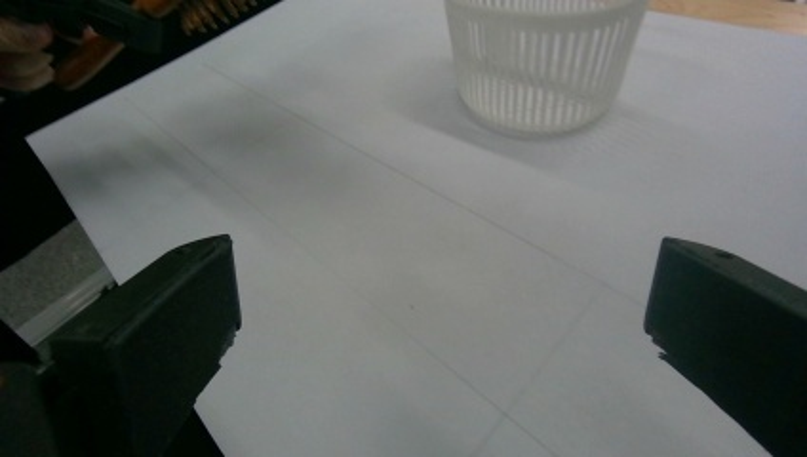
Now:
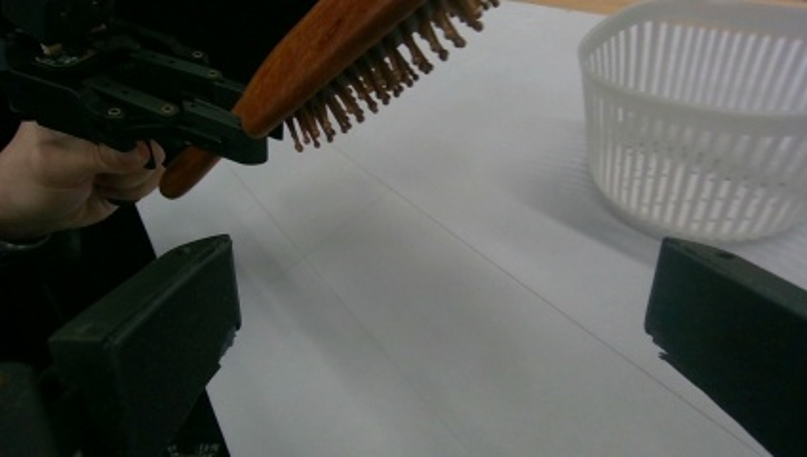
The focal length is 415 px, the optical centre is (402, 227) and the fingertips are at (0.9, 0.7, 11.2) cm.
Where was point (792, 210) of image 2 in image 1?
[596, 102]
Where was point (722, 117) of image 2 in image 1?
[552, 20]
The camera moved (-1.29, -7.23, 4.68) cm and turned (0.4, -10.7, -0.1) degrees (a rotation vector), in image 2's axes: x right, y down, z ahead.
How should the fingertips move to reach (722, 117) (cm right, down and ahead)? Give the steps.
Match in image 1: (552, 20)
Lens distortion: small
Corrected for the turn = (552, 20) rotated by (-0.4, 10.7, 0.1) degrees = (647, 5)
Parallax in y = 5 - 117 = -112 px
Pixels from centre = 5 - 227 = -222 px
Depth = (focal length × move down - pixels from centre × move ahead) / parallax = (415 × (-7.23) - (-222) × 4.68) / (-112) = (-3000.45 - (-1038.96)) / (-112) = -1961.49 / (-112) = 17.5 cm
Right of the camera = (x - centre x) × depth / focal length = (722 - 402) × 17.5 / 415 = 13.5 cm
Down from the camera = (y - centre y) × depth / focal length = (117 - 227) × 17.5 / 415 = -4.6 cm
Offset = (right, down, depth) - fingertips = (13.5, -4.6, 17.5) - (0.9, 0.7, 11.2) = (12.6, -5.3, 6.3) cm
Is that point where the fingertips would close? no
